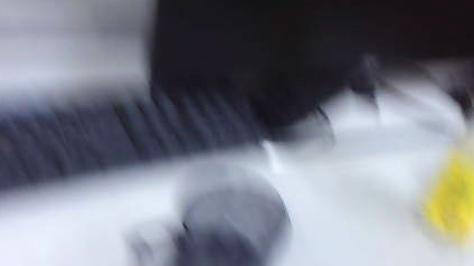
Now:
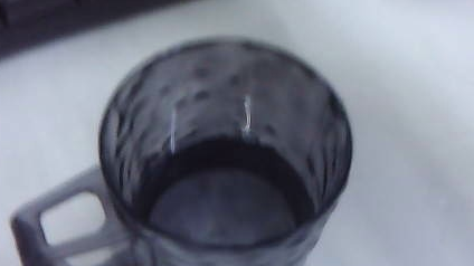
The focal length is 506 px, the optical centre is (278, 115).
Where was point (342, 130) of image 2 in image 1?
[288, 211]
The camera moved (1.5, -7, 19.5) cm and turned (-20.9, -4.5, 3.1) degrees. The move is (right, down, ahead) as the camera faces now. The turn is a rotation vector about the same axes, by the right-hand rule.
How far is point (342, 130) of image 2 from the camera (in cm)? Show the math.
Same point in image 1: (288, 211)
Lens distortion: small
Without the rotation = (288, 211) rotated by (20.9, 4.5, -3.1) degrees = (328, 23)
Parallax in y = 23 - 130 = -107 px
Pixels from centre = 23 - 115 = -92 px
Depth = (focal length * move down - pixels from centre * move ahead) / parallax = (506 * (-7) - (-92) * 19.5) / (-107) = (-3542 - (-1794)) / (-107) = -1748 / (-107) = 16.3 cm
